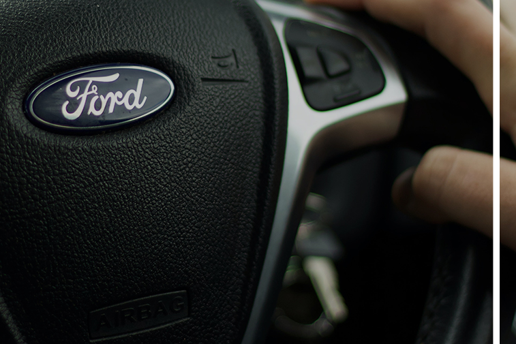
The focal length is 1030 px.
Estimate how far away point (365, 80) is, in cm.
43.1
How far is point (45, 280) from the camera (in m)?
0.364
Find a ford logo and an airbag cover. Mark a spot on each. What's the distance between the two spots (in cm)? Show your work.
Ford logo: pixel (99, 97), depth: about 37.9 cm
Airbag cover: pixel (63, 205), depth: about 36.7 cm
Gap in the image plane: about 4.0 cm
Depth gap = 37.9 - 36.7 = 1.2 cm
Distance = sqrt(gap in the image plane^2 + depth gap^2) = sqrt(4.0^2 + 1.2^2) = 4.2 cm
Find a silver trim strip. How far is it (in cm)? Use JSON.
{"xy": [315, 150], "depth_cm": 41.4}
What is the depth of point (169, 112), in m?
0.387
